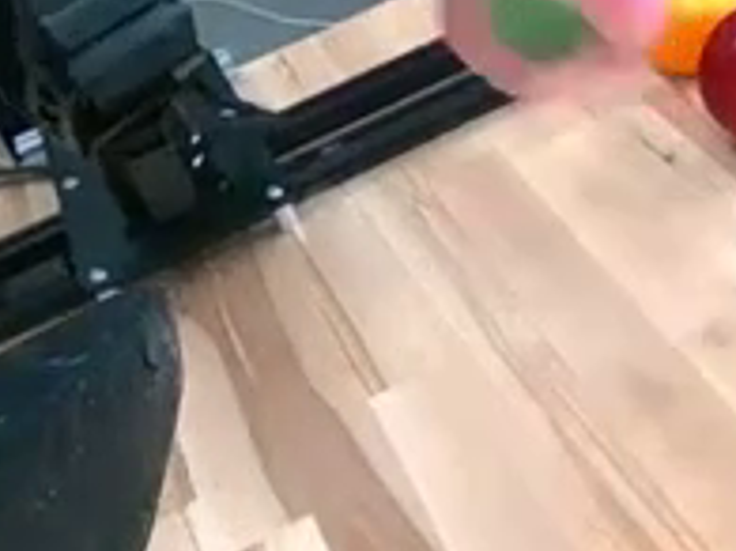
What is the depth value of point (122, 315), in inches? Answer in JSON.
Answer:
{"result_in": 4.0}
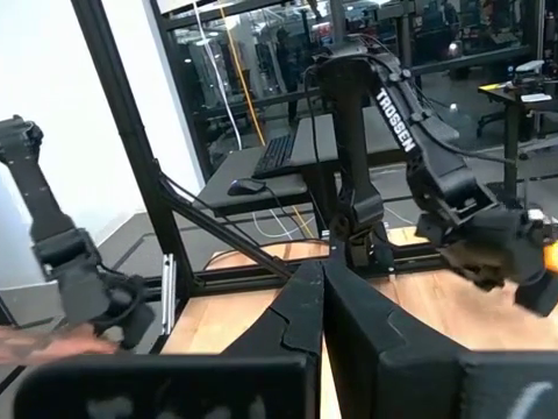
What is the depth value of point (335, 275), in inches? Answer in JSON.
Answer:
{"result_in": 3.6}
